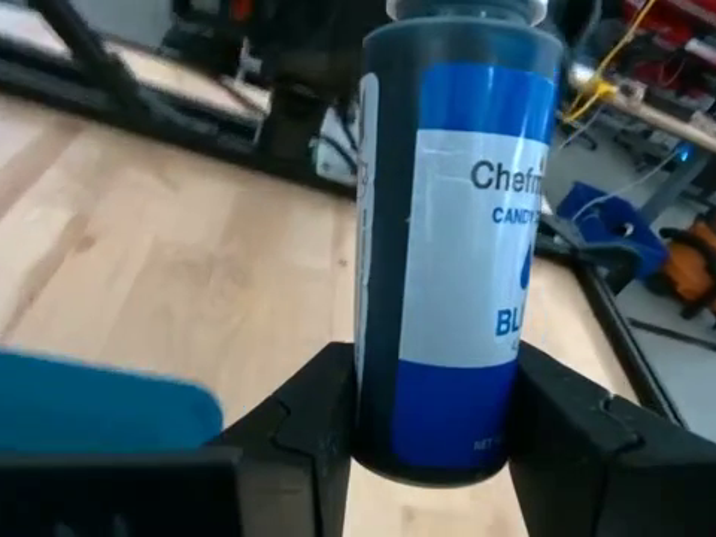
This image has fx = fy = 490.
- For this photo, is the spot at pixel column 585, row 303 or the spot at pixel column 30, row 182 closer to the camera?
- the spot at pixel column 30, row 182
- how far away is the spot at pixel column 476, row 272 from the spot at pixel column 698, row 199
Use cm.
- about 426.2 centimetres
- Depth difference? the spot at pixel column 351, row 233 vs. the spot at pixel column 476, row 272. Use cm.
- about 39.8 centimetres
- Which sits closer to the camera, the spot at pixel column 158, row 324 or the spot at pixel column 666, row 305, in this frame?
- the spot at pixel column 158, row 324
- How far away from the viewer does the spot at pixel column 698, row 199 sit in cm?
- about 344.6 centimetres
